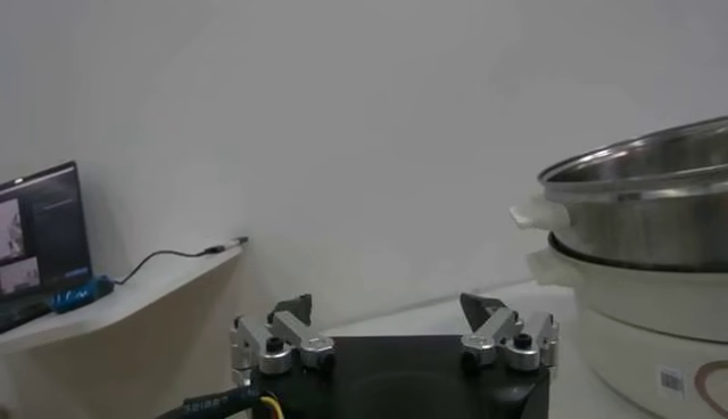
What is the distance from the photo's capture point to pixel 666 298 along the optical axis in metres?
0.279

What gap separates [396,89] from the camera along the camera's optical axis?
66.8 centimetres

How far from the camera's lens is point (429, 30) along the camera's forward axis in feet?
2.110

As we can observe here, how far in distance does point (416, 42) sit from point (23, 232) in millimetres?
915

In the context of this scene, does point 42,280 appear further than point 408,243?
Yes

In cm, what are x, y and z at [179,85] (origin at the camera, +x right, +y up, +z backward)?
(-37.4, 25.2, -73.7)

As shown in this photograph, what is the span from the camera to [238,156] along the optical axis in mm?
739

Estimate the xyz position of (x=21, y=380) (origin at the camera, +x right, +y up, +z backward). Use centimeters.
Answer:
(-85.7, -41.4, -91.8)

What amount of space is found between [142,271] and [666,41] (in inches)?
38.42

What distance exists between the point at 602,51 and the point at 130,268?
101.0 centimetres

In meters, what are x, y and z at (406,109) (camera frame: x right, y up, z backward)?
(0.070, 0.185, -0.671)

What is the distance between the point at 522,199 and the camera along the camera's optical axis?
2.181 ft

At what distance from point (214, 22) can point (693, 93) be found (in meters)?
0.839

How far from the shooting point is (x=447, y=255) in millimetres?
704

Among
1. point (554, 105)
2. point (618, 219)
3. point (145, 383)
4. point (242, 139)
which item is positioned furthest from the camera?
point (145, 383)

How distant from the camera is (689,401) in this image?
286 millimetres

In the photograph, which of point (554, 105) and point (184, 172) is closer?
point (554, 105)

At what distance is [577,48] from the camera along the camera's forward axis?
61.0cm

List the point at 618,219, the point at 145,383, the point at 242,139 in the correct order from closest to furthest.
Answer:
1. the point at 618,219
2. the point at 242,139
3. the point at 145,383

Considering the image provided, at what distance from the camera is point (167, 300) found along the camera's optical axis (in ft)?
2.682

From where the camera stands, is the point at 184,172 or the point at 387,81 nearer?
the point at 387,81

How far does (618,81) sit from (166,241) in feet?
2.976

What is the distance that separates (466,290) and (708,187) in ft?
1.632
